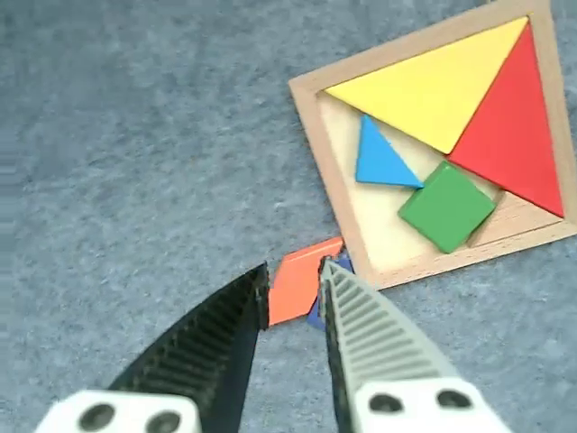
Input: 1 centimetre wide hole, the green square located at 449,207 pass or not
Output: No
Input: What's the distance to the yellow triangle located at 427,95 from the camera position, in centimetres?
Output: ~19.3 centimetres
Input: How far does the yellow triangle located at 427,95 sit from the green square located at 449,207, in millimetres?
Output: ~57 millimetres
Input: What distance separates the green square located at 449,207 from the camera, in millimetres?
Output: ~209 millimetres
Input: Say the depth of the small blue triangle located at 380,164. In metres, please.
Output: ~0.205 metres
